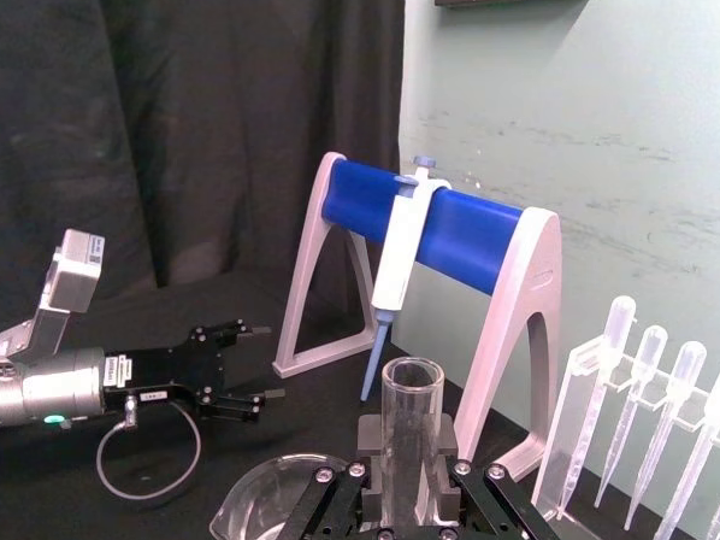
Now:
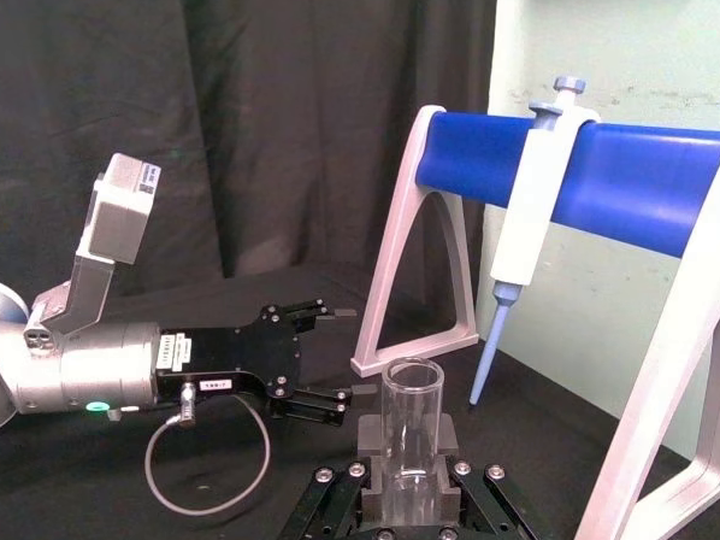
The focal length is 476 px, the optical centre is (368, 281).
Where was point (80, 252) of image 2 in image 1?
[42, 306]
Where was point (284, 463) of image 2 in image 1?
[214, 454]
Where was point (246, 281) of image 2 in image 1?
[178, 291]
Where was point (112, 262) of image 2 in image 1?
[68, 312]
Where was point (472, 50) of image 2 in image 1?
[383, 78]
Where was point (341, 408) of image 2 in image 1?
[255, 409]
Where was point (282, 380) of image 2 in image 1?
[208, 390]
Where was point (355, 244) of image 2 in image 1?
[281, 251]
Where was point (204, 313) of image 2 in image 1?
[139, 323]
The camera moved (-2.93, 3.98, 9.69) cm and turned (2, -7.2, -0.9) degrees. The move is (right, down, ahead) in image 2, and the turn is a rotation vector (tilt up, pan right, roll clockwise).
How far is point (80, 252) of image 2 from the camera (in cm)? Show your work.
In image 1: (42, 306)
Lens distortion: small
Corrected for the turn = (42, 306) rotated by (-2, 7.2, 0.9) degrees = (122, 316)
Parallax in y = 316 - 252 = 64 px
Pixels from centre = 316 - 281 = 35 px
Depth = (focal length * move down - pixels from centre * move ahead) / parallax = (476 * 3.98 - 35 * 9.69) / 64 = (1894.48 - 339.15) / 64 = 1555.33 / 64 = 24.3 cm
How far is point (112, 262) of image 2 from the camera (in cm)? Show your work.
In image 1: (68, 312)
Lens distortion: small
Corrected for the turn = (68, 312) rotated by (-2, 7.2, 0.9) degrees = (145, 322)
Parallax in y = 322 - 262 = 60 px
Pixels from centre = 322 - 281 = 41 px
Depth = (focal length * move down - pixels from centre * move ahead) / parallax = (476 * 3.98 - 41 * 9.69) / 60 = (1894.48 - 397.29) / 60 = 1497.19 / 60 = 25.0 cm
